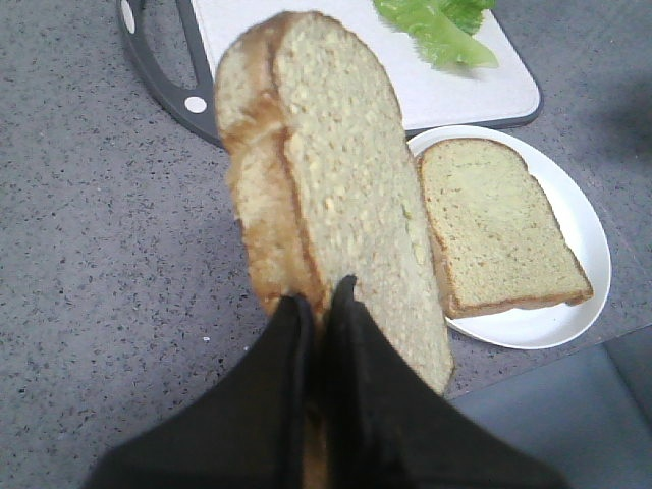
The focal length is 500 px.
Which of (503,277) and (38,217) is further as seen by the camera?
(503,277)

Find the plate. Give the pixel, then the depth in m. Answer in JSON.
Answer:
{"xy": [586, 229], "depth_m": 0.396}

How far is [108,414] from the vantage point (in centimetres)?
27.0

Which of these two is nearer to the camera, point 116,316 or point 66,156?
point 116,316

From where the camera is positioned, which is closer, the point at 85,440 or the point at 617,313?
the point at 85,440

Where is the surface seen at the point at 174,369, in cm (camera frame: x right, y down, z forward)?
(-8.8, 8.5, 28.9)

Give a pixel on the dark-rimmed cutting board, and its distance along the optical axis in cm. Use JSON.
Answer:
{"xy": [447, 97], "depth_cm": 45.0}

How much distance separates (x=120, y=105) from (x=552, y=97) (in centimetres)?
39.3

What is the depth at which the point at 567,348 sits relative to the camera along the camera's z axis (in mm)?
357

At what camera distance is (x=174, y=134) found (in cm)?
36.7

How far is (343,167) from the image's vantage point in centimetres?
14.7

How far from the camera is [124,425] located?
269 mm

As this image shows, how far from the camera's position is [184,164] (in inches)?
14.05

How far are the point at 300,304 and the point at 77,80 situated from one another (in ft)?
1.090

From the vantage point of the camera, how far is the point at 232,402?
7.4 cm

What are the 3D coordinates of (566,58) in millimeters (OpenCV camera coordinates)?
(252, -172, 530)

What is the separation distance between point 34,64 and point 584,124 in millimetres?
475

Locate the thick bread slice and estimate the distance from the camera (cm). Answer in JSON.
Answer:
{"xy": [336, 194], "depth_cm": 13.9}

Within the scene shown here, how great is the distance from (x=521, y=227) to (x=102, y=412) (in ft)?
0.978

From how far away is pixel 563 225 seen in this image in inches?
15.88
